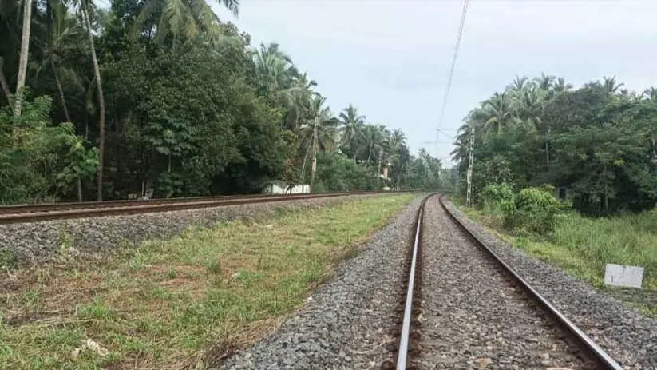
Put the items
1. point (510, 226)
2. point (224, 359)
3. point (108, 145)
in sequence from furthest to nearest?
point (108, 145), point (510, 226), point (224, 359)

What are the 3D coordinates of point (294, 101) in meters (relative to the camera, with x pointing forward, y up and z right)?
(46.41, 7.81, -3.15)

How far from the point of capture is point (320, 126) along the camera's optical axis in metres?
53.6

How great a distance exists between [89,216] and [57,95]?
19.6 meters

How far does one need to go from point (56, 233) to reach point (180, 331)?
14.1ft

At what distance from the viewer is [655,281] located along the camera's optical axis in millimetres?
9742

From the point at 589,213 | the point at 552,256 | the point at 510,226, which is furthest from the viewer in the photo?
the point at 589,213

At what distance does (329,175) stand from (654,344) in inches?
2147

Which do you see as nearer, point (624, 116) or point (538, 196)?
point (538, 196)

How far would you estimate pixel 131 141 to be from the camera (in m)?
23.7

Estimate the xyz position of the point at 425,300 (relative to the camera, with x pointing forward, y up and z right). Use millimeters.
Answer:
(6867, -1611, 1356)

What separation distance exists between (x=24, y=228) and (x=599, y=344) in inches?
329

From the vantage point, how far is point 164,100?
22641 millimetres

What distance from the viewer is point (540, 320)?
239 inches

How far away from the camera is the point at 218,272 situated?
337 inches

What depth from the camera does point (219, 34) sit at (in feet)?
97.4

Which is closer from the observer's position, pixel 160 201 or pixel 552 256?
pixel 552 256

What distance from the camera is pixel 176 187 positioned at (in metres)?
24.2

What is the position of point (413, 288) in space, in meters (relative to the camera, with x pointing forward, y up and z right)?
(7.39, -1.54, 1.28)

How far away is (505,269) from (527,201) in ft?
45.4

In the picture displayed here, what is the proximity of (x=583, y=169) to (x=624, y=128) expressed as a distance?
3364mm

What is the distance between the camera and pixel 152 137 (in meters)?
22.7

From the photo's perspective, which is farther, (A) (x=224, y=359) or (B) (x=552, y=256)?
(B) (x=552, y=256)
